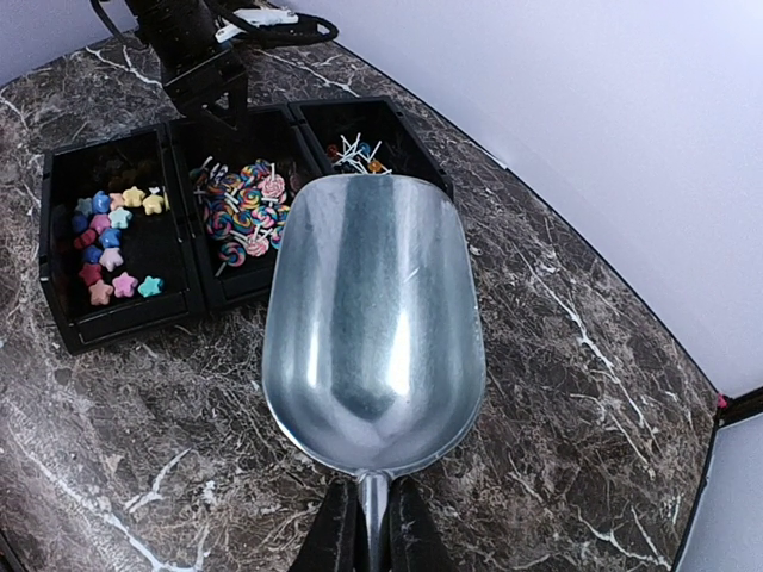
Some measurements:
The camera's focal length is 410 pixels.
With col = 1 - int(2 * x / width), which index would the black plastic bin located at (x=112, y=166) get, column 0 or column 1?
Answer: column 1
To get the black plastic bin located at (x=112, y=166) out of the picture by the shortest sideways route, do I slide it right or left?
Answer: left
